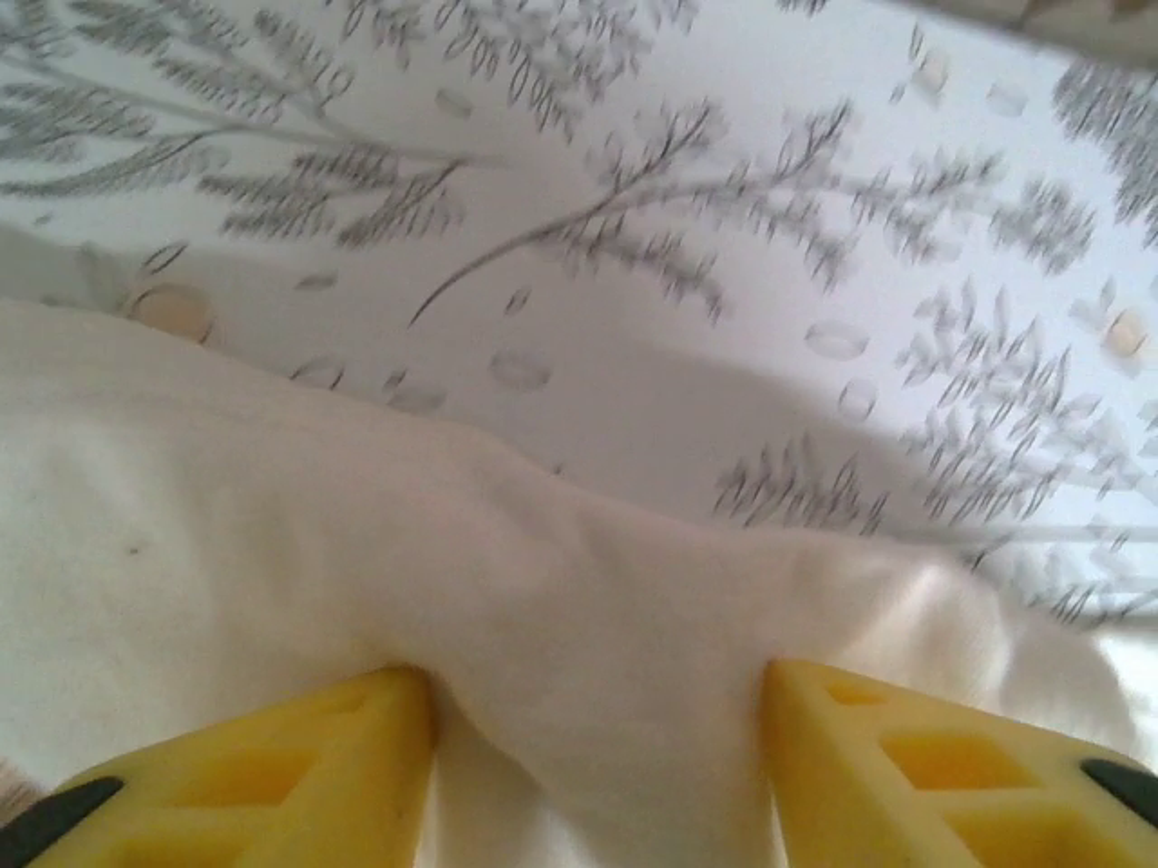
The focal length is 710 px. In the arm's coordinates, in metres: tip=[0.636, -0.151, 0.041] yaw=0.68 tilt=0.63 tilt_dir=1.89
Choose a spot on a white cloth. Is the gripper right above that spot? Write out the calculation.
White cloth: pixel (230, 537)
Spot straight below the gripper: (598, 692)
Offset right in the picture ≈ -0.046 m
Offset up in the picture ≈ 0.021 m
Picture right, in the arm's axes = (cos(yaw), sin(yaw)) = (cos(0.68), sin(0.68)) = (0.778, 0.629)
Picture up, in the arm's axes = (-sin(yaw), cos(yaw)) = (-0.629, 0.778)
Move = offset right · picture right + offset up · picture up = -0.046 · (0.778, 0.629) + 0.021 · (-0.629, 0.778) = (-0.049, -0.013) m
Goal = tip + move = (0.636, -0.151) + (-0.049, -0.013) = (0.587, -0.164) m
Length of the move = √((-0.049)² + (-0.013)²) = 0.051 m
Lined up (within 0.02 m)? 0.051 ≥ 0.02, so no
